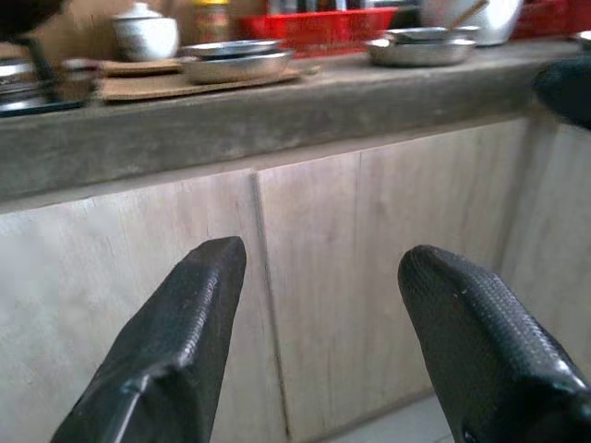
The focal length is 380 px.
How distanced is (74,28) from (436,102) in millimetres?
771

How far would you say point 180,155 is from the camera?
1.449 feet

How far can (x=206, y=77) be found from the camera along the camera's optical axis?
1.562ft

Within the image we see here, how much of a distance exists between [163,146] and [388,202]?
338mm

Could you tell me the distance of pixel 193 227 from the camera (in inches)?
19.35

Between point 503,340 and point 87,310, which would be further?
point 87,310

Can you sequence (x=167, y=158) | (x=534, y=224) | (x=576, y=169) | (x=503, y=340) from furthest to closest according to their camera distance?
(x=534, y=224), (x=576, y=169), (x=167, y=158), (x=503, y=340)

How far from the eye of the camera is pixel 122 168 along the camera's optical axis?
42.6 centimetres

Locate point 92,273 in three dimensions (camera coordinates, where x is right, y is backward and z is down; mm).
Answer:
(-260, -476, 68)

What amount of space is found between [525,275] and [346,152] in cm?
47.1

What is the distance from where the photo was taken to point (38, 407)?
550 mm

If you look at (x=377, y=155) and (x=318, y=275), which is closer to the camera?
(x=377, y=155)

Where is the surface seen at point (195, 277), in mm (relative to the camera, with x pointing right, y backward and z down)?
(-20, -73, 11)

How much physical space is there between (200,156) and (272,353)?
38.6cm

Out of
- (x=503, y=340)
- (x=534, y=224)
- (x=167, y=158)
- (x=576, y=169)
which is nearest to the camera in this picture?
(x=503, y=340)

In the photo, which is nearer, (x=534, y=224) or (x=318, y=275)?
(x=318, y=275)

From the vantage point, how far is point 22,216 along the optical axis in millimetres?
415

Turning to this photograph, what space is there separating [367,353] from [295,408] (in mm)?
186

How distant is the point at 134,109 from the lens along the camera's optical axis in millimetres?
407

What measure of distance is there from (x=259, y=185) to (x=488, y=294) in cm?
43.4

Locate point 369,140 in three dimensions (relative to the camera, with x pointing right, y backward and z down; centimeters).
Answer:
(10.1, -52.4, -11.1)

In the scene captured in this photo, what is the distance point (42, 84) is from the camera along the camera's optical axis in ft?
1.845

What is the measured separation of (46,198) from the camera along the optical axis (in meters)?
0.414
